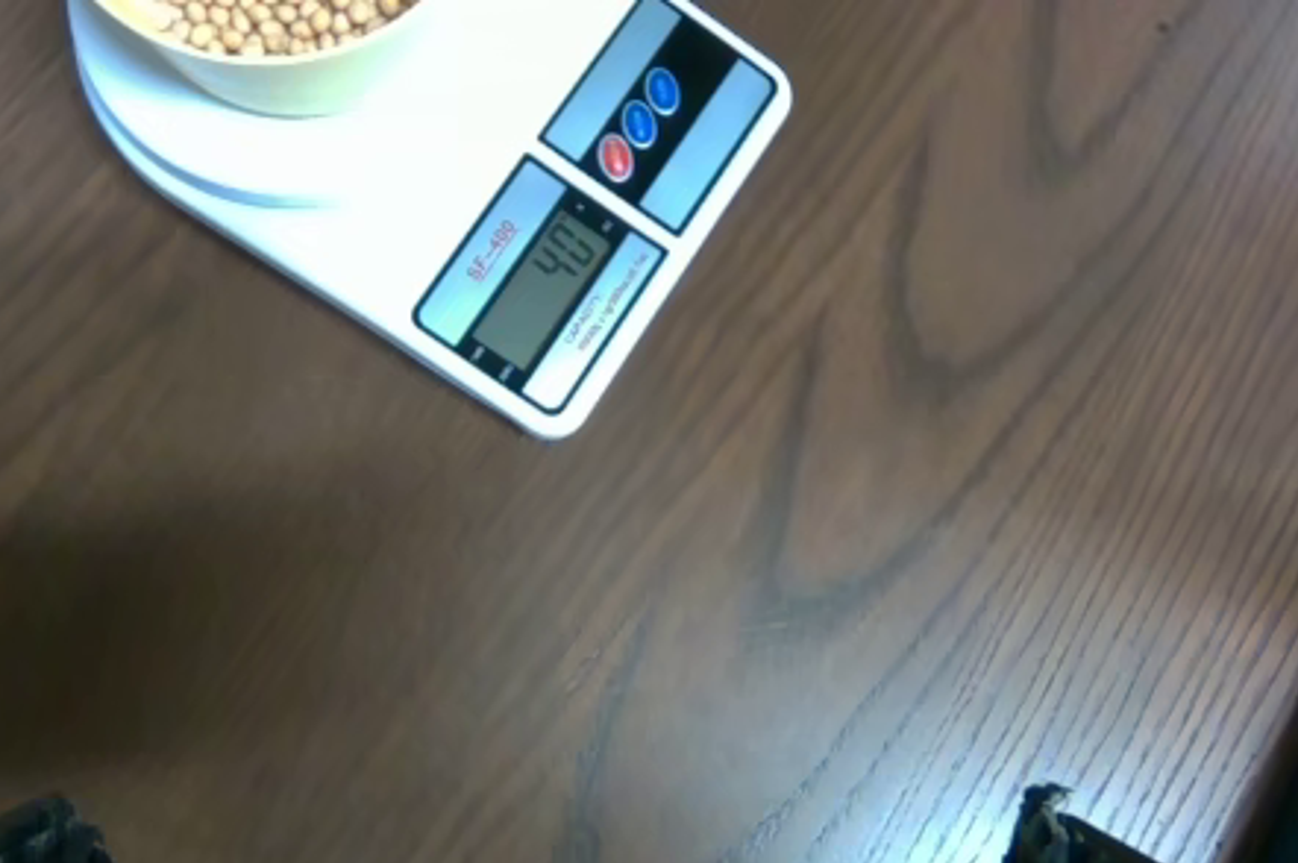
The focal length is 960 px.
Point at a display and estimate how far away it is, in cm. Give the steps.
Position in the image: (568, 253)
Edge pixels: (498, 353), (586, 227)
Size in pixels = √((586 - 498)² + (353 - 227)²) = 154 px
Real size ≈ 5.0 cm
Distance from the camera = focal length · real size / size in pixels = 960 · 5.0 / 154 = 31.2 cm
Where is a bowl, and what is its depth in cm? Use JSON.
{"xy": [289, 86], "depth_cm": 25.1}
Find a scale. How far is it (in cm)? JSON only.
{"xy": [488, 209], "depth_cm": 30.1}
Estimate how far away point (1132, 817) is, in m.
0.300
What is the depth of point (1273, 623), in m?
0.314
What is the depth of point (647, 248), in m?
0.308
